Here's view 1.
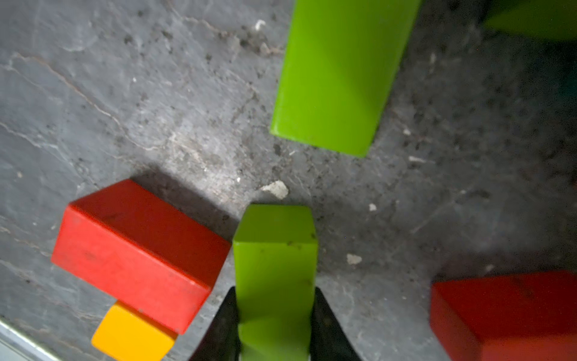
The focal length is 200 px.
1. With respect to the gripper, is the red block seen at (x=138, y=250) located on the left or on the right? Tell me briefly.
It's left for the red block seen at (x=138, y=250).
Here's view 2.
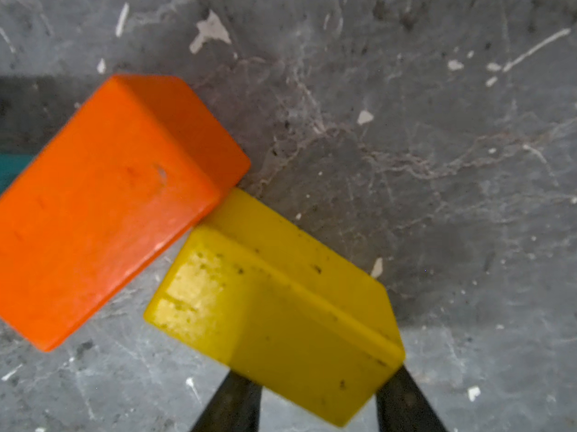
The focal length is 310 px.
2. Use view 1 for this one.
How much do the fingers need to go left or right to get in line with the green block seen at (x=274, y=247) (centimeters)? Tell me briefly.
Should be 0.2 centimetres to the left.
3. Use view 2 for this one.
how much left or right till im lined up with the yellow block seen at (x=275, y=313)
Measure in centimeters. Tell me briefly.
It comes to 1.2 centimetres to the left.
